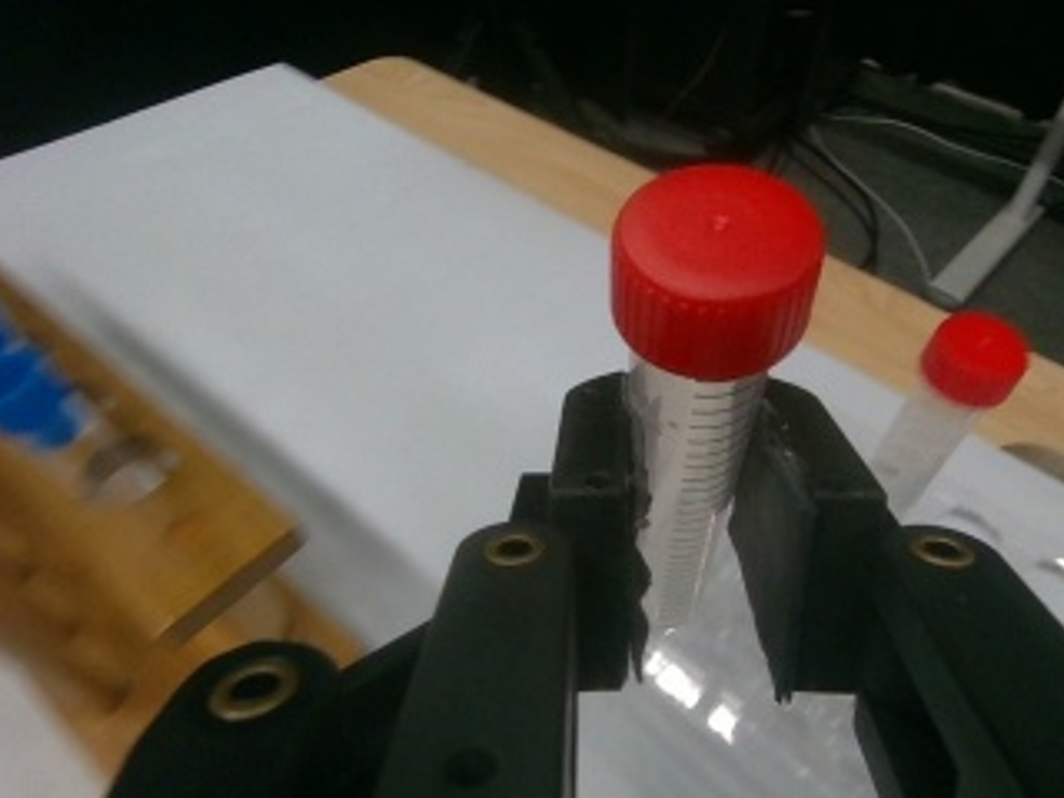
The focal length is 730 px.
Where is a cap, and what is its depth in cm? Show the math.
Pixel: (975, 357)
Endpoints: (934, 332), (1012, 384)
Span in the image = sqrt((1012 - 934)^2 + (384 - 332)^2) = 94 px
Real span: about 2.0 cm
Distance from the camera = focal length * real span / span in the image = 730 * 2.0 / 94 = 15.5 cm
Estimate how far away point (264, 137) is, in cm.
44.9
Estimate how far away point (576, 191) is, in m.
0.461
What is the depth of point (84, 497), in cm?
17.3
